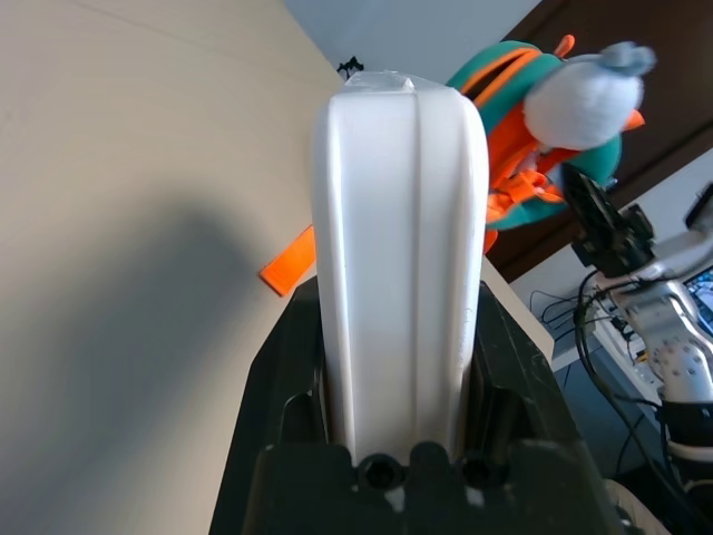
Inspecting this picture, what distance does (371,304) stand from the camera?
0.08 m

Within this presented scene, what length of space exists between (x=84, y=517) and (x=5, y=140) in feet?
0.64

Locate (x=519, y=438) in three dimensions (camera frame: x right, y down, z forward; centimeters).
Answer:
(2.7, 2.8, 7.4)

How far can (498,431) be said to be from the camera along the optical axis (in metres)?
0.08

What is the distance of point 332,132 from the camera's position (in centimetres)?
7.1

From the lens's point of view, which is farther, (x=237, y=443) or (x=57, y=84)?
(x=57, y=84)

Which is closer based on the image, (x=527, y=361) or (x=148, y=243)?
(x=527, y=361)

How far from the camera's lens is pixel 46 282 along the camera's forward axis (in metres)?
0.21

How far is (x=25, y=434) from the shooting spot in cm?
16.8

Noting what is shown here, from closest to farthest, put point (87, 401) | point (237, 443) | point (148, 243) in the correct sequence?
point (237, 443) < point (87, 401) < point (148, 243)

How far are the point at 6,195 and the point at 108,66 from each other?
16.8cm

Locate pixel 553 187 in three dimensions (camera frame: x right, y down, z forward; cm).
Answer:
(20.5, -8.7, 45.9)

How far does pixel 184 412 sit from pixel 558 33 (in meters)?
2.05

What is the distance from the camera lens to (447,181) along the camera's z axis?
0.239ft

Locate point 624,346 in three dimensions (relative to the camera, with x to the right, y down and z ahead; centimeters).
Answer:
(93.3, 26.4, 153.1)

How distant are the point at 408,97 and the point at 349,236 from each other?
0.082 feet

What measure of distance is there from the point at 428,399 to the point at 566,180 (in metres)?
0.42

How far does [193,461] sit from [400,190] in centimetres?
19.2

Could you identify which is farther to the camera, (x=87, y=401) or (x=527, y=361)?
(x=87, y=401)

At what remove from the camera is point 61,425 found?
0.586 feet

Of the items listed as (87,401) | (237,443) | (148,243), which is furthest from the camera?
(148,243)

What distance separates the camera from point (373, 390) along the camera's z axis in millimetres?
87

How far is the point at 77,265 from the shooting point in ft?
0.73
